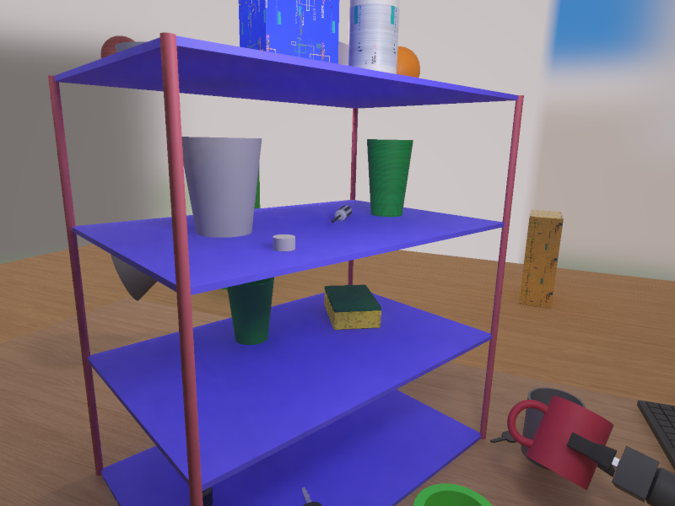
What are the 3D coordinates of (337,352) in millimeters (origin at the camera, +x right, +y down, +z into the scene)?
(-1, 133, 616)

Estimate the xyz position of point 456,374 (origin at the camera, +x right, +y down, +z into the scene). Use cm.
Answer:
(24.0, 24.4, 92.4)

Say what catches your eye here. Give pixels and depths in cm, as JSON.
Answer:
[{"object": "cap", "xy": [283, 243], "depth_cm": 44.5}, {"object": "mug", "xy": [558, 436], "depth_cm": 53.3}, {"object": "cup", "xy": [222, 183], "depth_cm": 48.4}]

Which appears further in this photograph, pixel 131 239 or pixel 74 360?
pixel 74 360

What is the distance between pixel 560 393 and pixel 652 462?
0.231 m

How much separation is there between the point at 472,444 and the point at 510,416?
0.157m

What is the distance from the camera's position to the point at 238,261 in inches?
16.01

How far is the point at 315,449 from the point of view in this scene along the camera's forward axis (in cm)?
68.0

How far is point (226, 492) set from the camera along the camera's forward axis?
0.594 m

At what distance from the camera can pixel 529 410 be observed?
67.0cm

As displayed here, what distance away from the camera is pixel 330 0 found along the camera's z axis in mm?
424

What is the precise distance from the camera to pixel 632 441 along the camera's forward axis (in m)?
0.723

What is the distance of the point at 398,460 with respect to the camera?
26.02 inches

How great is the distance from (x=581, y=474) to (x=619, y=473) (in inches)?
1.90

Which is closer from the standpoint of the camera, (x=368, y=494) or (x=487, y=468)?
(x=368, y=494)

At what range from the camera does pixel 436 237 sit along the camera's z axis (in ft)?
1.755

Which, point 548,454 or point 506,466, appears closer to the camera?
point 548,454

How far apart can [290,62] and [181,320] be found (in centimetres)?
21.2
